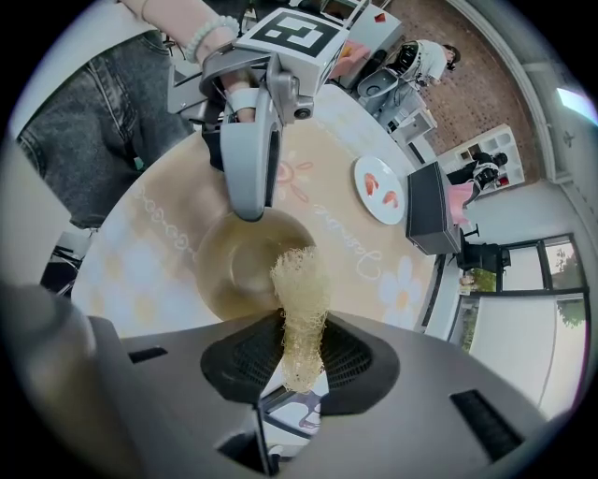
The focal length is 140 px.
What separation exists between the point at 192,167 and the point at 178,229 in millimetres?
90

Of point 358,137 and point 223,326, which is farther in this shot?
point 358,137

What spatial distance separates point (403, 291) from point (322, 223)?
248 mm

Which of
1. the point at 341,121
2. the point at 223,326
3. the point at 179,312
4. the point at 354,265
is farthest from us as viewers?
the point at 341,121

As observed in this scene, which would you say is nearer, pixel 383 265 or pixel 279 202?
pixel 279 202

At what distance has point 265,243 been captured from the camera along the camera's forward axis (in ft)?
0.551

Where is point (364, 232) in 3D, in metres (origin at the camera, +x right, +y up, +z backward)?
(0.115, 0.013, -0.242)

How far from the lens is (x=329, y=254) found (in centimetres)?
21.2

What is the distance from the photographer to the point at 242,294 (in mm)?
155

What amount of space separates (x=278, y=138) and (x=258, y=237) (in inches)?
4.55

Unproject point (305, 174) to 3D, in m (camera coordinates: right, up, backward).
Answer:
(0.006, 0.106, -0.216)

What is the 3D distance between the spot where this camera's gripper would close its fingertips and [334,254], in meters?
0.127

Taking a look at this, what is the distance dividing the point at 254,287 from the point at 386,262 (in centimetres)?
24.5

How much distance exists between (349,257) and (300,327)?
0.165 metres

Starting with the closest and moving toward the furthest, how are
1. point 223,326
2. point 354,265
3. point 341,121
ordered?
point 223,326 → point 354,265 → point 341,121

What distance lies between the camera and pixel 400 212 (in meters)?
0.274

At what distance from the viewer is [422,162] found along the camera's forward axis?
2.156 meters

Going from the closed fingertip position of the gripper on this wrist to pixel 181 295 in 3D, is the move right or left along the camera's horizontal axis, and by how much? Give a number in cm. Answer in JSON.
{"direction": "left", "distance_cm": 14.1}

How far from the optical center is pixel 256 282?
16.3 centimetres

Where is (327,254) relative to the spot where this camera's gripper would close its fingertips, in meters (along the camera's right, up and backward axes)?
(0.046, 0.031, -0.104)

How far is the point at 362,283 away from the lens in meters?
0.227

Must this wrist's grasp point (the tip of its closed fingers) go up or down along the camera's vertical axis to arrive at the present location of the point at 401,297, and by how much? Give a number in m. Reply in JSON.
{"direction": "down", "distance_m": 0.075}

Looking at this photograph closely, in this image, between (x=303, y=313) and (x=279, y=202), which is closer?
(x=303, y=313)

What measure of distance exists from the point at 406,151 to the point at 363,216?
312.3 centimetres

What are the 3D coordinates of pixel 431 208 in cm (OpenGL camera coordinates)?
(28.9, 7.0, -24.4)

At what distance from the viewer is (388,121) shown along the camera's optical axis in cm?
135.6

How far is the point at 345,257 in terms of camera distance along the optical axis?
22.1 centimetres
